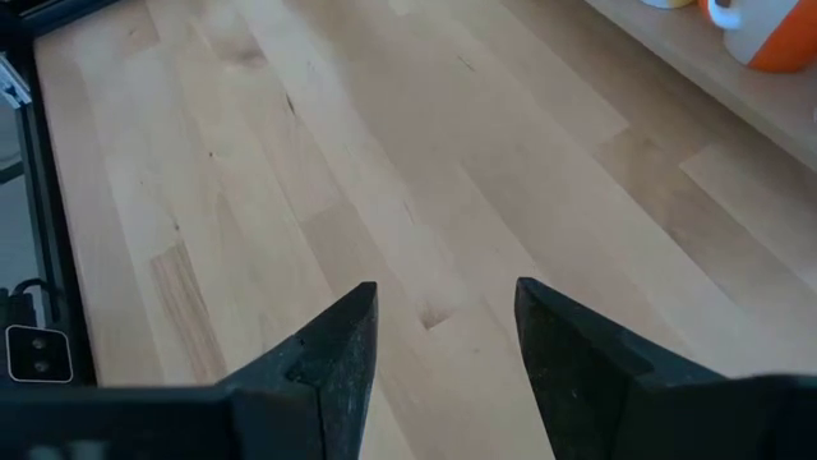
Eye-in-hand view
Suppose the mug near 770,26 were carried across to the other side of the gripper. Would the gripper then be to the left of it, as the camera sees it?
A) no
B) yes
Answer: A
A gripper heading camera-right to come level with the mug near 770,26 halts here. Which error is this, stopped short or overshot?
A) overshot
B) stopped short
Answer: B
